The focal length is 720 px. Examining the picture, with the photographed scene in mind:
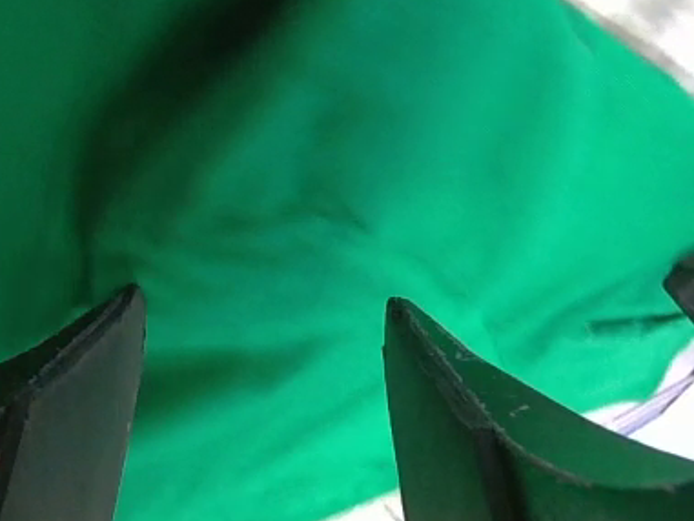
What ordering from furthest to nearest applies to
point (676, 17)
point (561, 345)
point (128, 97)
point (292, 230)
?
point (561, 345) → point (676, 17) → point (292, 230) → point (128, 97)

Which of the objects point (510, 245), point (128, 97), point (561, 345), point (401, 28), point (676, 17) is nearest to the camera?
point (128, 97)

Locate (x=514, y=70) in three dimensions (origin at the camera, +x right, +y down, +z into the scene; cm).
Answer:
(4.1, -4.7, 17.8)

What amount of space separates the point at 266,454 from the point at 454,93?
0.454 feet

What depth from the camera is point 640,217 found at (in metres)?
0.30

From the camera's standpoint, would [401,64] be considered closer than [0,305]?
No

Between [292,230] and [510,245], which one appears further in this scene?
[510,245]

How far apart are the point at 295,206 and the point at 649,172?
167mm

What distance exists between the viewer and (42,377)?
9.5cm

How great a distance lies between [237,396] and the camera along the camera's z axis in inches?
7.98

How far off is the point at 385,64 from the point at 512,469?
104mm

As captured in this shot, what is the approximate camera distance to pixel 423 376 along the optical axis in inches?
4.32

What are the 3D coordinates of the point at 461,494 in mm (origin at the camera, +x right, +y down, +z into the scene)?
(13, 27, 86)

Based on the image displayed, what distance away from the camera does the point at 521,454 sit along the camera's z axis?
7.2cm

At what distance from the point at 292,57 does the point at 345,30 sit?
1.2cm

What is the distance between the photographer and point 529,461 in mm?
68

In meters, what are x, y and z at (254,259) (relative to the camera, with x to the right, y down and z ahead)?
(-0.022, 0.000, 0.167)

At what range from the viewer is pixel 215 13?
120 mm

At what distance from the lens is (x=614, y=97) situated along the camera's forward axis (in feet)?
0.73

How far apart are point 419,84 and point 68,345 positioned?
9.7 cm

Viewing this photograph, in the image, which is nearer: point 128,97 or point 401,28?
point 128,97

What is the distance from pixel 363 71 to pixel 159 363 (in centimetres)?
8.7

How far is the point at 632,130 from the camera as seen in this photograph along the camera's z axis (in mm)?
243
